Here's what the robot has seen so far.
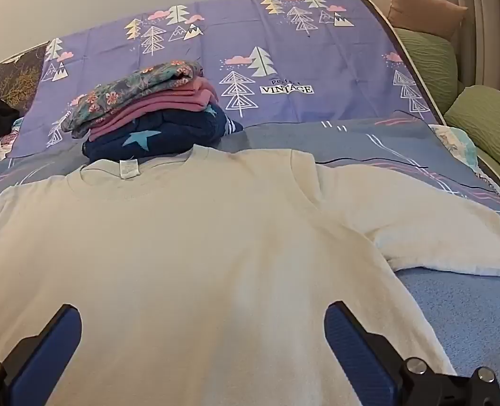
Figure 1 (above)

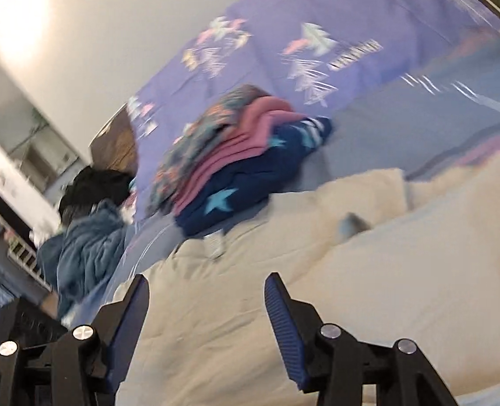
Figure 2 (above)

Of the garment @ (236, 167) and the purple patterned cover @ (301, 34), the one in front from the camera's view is the garment.
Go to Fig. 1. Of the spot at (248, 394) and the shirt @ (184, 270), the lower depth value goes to the spot at (248, 394).
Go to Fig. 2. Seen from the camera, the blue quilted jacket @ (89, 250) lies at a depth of 838 mm.
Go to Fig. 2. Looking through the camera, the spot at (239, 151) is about 324 mm away.
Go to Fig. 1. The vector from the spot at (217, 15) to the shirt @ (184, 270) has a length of 1149 mm.
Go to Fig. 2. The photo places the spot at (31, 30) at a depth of 1074 mm.
